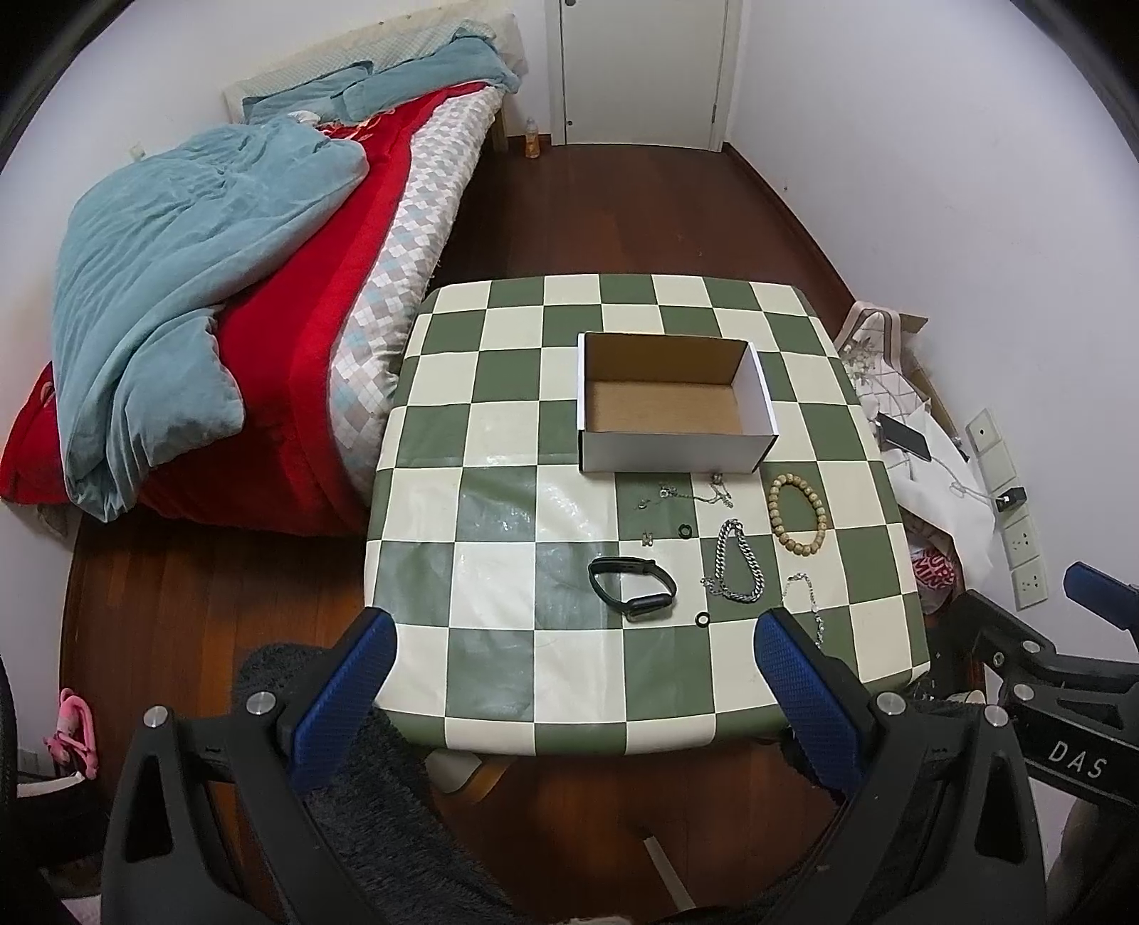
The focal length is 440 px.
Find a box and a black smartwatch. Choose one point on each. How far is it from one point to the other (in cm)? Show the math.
Box: at (662, 403), depth ≈ 46.0 cm
Black smartwatch: at (634, 608), depth ≈ 34.6 cm
Difference across the image ≈ 19.5 cm
Depth difference = 46.0 − 34.6 = 11.4 cm
Straight-line distance = √(difference across the image² + depth difference²) = √(19.5² + 11.4²) = 22.6 cm
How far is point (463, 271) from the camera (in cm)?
127.2
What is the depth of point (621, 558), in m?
0.366
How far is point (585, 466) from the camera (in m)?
0.416
